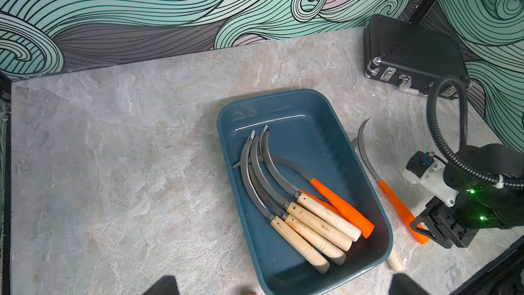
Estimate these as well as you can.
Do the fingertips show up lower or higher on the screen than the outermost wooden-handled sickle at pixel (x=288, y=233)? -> lower
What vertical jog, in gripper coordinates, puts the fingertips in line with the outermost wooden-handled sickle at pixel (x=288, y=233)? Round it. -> down 8 inches
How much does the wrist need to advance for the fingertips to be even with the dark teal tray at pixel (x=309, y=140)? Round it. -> around 16 inches
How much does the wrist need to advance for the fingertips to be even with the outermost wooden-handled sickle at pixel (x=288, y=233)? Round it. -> around 9 inches
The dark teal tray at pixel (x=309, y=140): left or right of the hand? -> right
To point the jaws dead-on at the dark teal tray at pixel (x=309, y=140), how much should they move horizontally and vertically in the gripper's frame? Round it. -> right 2 inches, then down 4 inches
